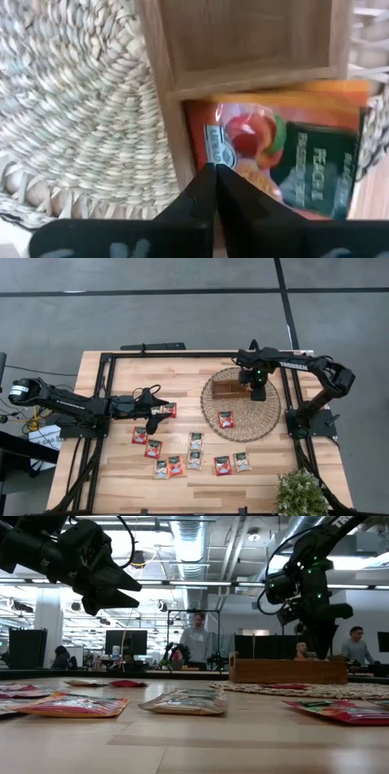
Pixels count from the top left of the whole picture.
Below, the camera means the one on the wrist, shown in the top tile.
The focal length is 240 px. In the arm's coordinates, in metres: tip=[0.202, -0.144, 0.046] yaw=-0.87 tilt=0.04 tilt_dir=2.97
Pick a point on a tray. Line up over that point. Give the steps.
Tray: at (264, 77)
Spot straight below the gripper: (214, 161)
Offset right in the picture ≈ 0.020 m
Offset up in the picture ≈ 0.041 m
Picture right, in the arm's axes = (cos(yaw), sin(yaw)) = (cos(-0.87), sin(-0.87)) = (0.645, -0.764)
Picture up, in the arm's axes = (-sin(yaw), cos(yaw)) = (0.764, 0.645)
Move = offset right × picture right + offset up × picture up = 0.020 × (0.645, -0.764) + 0.041 × (0.764, 0.645) = (0.044, 0.011) m
Goal = tip + move = (0.202, -0.144) + (0.044, 0.011) = (0.246, -0.133) m
Length of the move = √(0.044² + 0.011²) = 0.045 m
Lined up already (within 0.02 m)? 0.045 ≥ 0.02, so no
